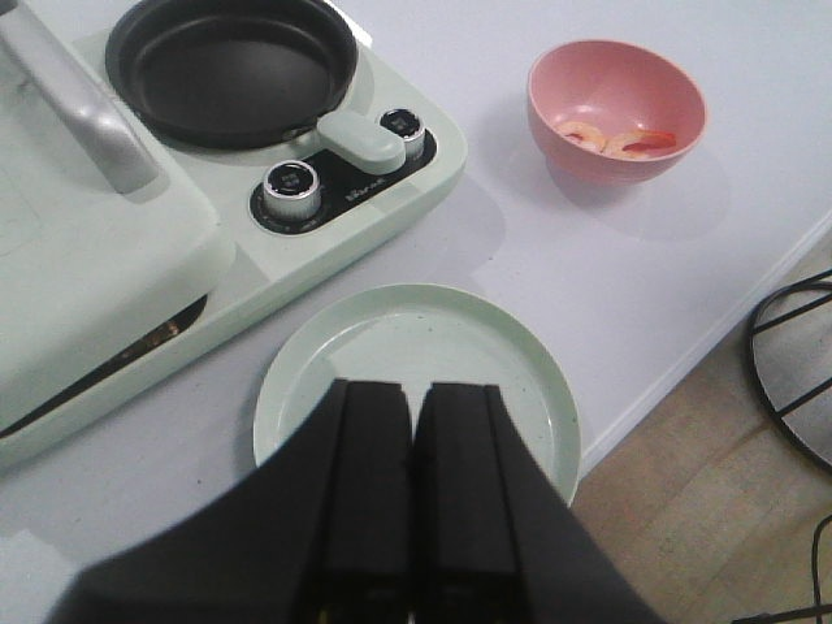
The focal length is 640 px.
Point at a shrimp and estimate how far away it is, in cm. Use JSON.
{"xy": [631, 146], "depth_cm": 51.1}
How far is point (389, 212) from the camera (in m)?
0.396
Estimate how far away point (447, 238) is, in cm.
46.4
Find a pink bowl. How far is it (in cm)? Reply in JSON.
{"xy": [611, 85], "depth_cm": 52.5}
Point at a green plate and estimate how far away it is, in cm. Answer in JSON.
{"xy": [414, 337], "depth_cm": 40.9}
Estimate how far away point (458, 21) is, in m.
0.611
